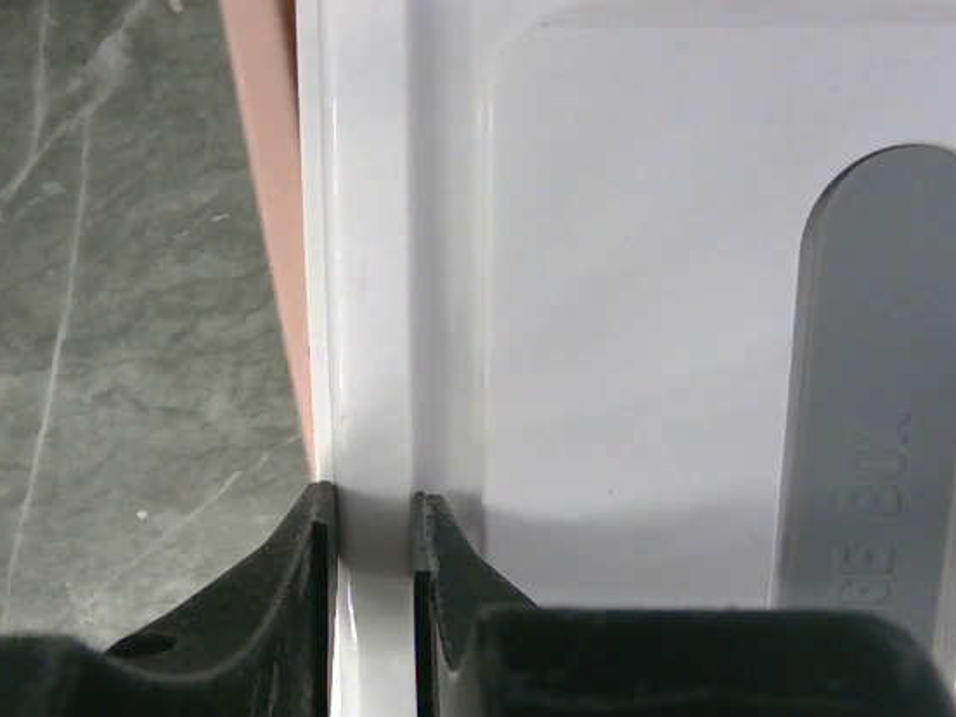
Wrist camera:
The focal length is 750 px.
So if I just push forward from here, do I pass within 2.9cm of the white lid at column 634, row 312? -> Nope
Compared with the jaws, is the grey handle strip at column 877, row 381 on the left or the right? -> Right
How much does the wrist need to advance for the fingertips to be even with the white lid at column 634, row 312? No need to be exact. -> 3cm
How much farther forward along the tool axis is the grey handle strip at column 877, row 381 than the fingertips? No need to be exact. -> 2cm
